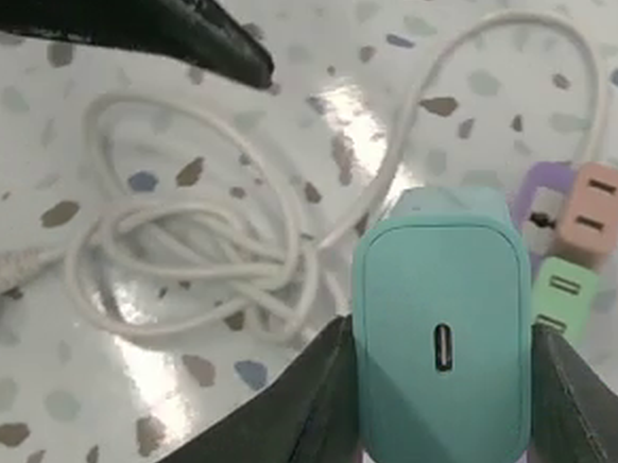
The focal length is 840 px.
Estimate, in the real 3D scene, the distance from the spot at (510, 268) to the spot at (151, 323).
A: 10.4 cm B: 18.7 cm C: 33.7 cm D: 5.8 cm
C
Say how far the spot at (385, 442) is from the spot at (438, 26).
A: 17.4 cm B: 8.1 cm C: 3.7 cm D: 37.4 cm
D
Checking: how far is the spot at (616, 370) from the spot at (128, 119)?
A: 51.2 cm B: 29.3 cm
B
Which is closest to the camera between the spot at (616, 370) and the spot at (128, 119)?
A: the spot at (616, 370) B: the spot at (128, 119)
A
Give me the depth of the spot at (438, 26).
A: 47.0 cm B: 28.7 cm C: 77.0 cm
A
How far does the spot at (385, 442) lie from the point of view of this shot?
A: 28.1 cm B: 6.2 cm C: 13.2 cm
C
